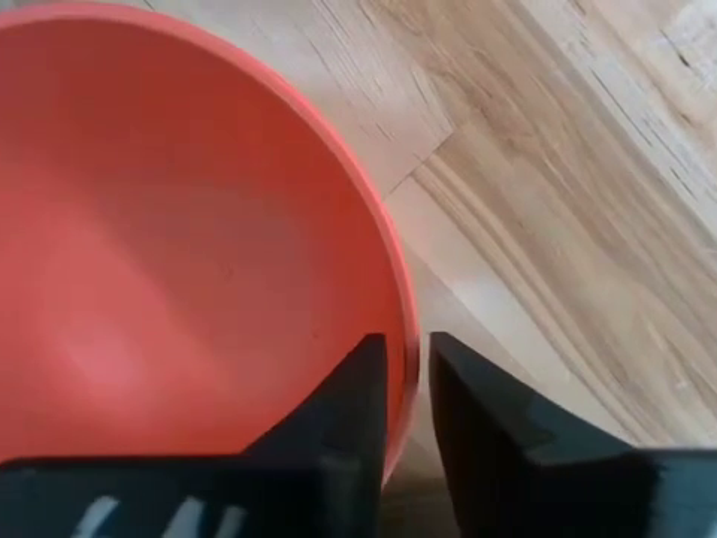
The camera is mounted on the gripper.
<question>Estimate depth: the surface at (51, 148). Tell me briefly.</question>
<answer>I'd say 13.6 centimeters.</answer>
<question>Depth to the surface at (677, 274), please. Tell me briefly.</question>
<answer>Looks like 15.7 centimeters.</answer>
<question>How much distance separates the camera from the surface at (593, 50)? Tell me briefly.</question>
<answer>Approximately 14.6 centimeters.</answer>
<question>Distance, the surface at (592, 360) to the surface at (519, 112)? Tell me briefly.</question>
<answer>My estimate is 8.9 centimeters.</answer>
